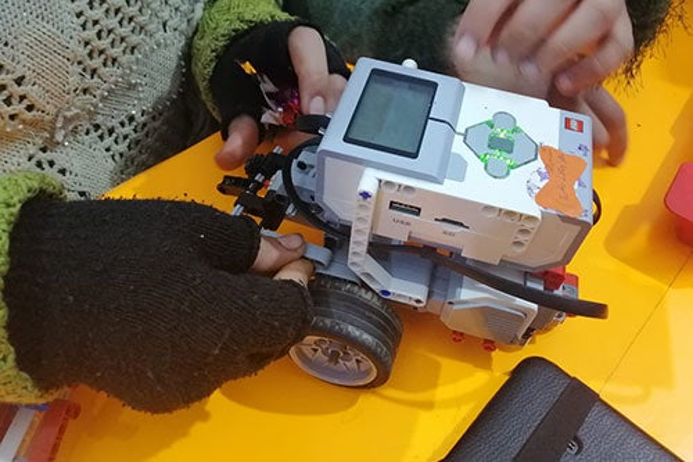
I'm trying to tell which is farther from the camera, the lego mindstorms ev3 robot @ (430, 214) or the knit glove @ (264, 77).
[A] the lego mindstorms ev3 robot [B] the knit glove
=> [B] the knit glove
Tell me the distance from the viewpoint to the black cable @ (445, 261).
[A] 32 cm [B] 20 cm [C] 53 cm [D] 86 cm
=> [C] 53 cm
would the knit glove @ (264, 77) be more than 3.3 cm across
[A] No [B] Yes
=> [B] Yes
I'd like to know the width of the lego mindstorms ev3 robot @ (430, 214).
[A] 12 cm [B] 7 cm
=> [A] 12 cm
